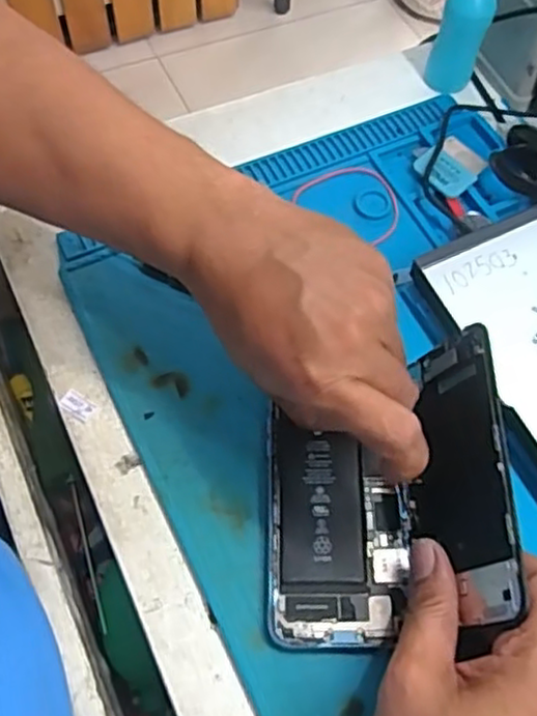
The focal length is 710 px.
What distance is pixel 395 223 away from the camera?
467 millimetres

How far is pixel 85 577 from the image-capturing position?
458 millimetres

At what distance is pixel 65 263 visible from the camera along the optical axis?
0.443 m

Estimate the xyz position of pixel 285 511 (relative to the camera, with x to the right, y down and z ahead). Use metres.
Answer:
(0.009, 0.080, 0.374)

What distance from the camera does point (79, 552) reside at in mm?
462

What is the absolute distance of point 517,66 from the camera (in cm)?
50.4

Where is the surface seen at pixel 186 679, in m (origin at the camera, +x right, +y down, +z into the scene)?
(-0.039, 0.153, 0.344)

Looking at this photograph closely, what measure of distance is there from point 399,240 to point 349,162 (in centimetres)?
7.3

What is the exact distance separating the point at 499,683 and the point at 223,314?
0.630 ft

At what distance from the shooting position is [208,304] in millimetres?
335

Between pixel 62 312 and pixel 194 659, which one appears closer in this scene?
pixel 194 659

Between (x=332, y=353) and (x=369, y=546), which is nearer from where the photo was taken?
(x=332, y=353)

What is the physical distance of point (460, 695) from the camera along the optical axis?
0.916 feet

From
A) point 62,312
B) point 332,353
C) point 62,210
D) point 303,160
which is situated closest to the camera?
point 332,353

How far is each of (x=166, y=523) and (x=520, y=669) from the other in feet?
0.609

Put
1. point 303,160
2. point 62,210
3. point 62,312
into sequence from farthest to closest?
1. point 303,160
2. point 62,312
3. point 62,210

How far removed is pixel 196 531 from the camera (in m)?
0.375

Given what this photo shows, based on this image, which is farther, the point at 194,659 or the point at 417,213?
the point at 417,213

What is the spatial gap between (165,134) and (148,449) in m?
0.168

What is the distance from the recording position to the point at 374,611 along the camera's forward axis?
13.91 inches

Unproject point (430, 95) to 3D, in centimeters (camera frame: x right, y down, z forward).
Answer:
(12.4, -20.0, 52.7)

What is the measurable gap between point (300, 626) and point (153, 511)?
0.096 metres

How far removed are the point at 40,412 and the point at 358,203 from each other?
0.259 m
